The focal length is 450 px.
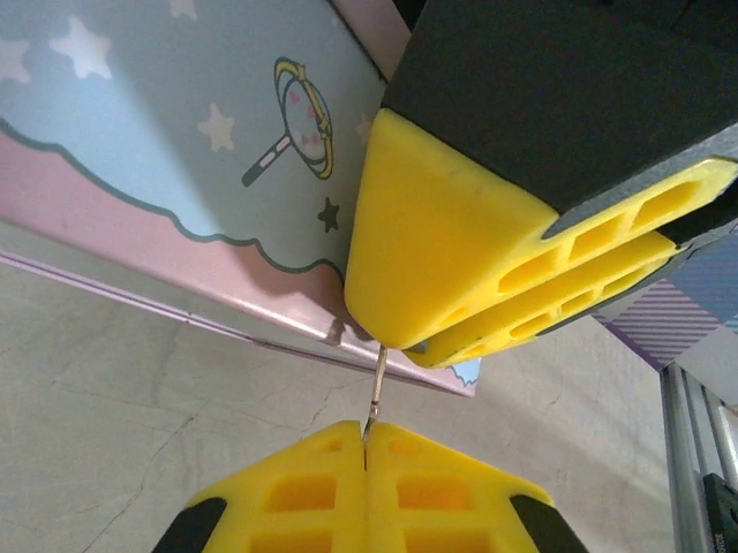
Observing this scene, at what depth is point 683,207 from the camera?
0.068 m

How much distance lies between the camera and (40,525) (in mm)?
154

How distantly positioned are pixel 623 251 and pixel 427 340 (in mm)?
41

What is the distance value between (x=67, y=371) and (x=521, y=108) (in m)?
0.210

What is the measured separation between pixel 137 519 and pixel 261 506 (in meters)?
0.140

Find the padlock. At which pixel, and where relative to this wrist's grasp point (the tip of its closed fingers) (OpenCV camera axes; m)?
[421,347], offset (0.011, -0.021, -0.001)

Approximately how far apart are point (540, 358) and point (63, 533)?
377 millimetres

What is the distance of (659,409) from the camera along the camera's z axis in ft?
1.549

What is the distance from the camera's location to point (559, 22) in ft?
0.193

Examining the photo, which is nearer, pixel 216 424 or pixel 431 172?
pixel 431 172

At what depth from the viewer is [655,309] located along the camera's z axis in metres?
0.595

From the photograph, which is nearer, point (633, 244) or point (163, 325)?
point (633, 244)

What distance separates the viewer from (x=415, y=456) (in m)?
0.076

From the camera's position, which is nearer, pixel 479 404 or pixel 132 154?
pixel 132 154

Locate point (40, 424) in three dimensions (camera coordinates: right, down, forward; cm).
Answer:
(-12.6, 5.7, 17.5)

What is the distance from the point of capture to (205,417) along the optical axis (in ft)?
0.696

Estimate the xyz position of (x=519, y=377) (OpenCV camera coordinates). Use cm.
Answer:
(13.2, 8.3, 37.8)

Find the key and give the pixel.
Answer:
(376,386)

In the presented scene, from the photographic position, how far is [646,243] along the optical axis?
0.087 meters
